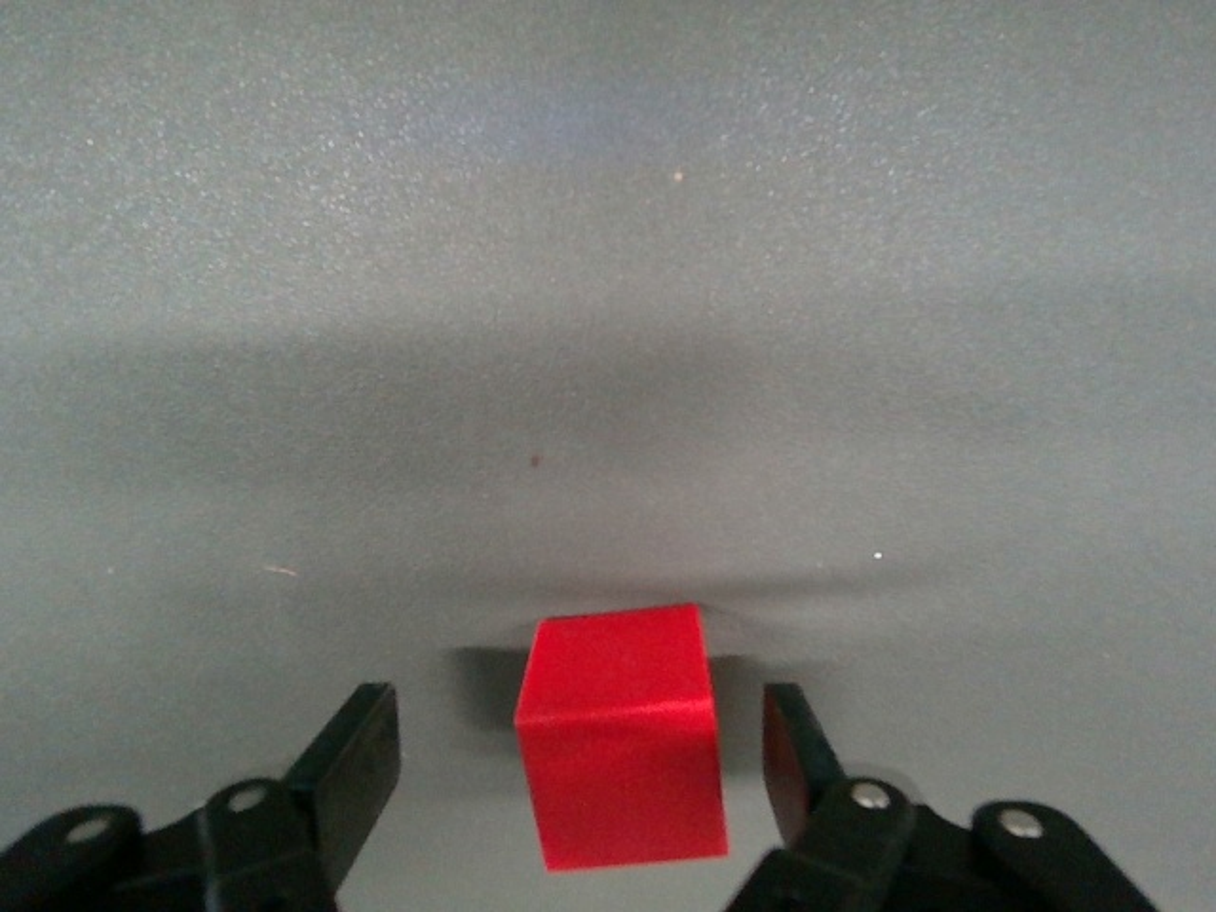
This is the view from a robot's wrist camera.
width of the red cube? 3.4 cm
